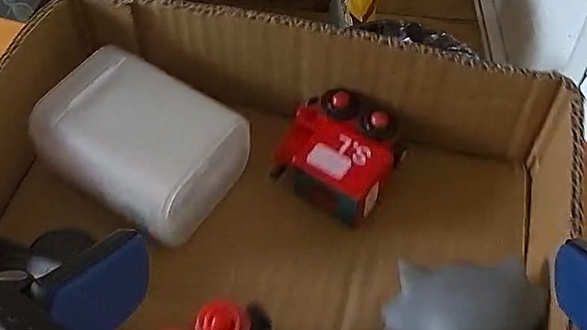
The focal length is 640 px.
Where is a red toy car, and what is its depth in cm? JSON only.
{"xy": [340, 149], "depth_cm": 27.9}
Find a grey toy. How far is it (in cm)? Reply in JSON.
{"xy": [462, 321], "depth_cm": 20.6}
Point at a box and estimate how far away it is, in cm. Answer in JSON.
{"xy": [486, 184], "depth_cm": 30.7}
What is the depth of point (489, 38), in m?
1.239
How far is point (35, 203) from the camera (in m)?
0.274
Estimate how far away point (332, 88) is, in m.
0.306
